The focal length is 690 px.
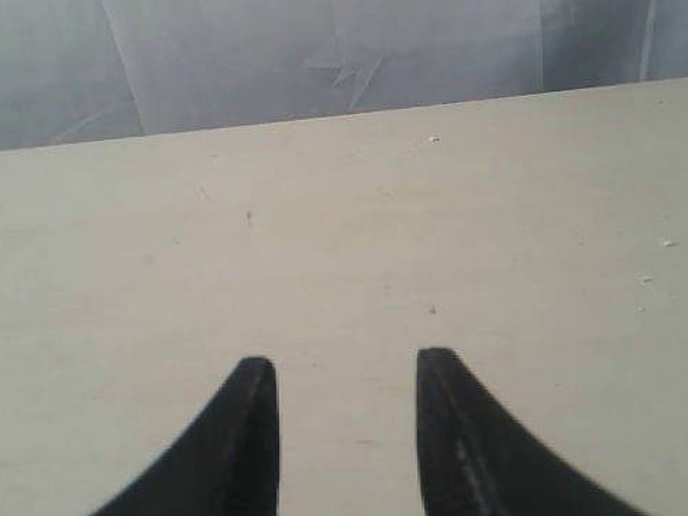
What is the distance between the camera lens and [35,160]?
65.2 centimetres

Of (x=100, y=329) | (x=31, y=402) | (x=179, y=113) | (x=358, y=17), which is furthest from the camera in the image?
(x=179, y=113)

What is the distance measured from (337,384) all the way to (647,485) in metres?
0.152

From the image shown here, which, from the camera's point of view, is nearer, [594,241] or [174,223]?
[594,241]

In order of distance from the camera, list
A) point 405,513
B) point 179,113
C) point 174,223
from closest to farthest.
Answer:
point 405,513 < point 174,223 < point 179,113

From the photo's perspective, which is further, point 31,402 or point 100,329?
point 100,329

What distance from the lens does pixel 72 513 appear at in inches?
12.84

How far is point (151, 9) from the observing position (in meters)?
0.719

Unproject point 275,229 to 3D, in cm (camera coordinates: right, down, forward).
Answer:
(-5.0, -2.1, 50.7)

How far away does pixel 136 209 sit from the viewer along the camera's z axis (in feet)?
1.823

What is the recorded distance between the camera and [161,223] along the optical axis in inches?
20.96

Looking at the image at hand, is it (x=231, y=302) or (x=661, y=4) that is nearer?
(x=231, y=302)

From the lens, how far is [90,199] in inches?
22.73

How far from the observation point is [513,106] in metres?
0.640

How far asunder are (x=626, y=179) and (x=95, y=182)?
433mm

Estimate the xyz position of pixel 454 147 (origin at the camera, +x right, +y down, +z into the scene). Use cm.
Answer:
(9.4, -9.4, 58.4)

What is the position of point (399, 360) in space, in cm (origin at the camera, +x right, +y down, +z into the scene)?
(3.0, 5.6, 38.4)

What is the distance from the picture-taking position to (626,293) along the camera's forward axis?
0.410m

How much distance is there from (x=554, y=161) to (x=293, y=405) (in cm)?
30.6

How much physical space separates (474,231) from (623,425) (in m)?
0.176

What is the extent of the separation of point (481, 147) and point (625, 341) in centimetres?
24.5

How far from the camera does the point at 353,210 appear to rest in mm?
518

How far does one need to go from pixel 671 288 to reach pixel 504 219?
11.8cm
